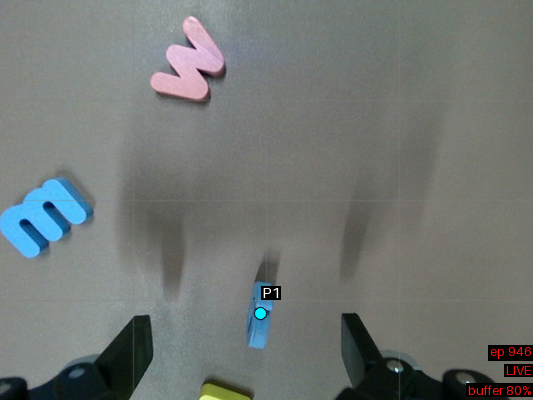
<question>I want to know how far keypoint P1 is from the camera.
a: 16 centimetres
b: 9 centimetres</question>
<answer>a</answer>
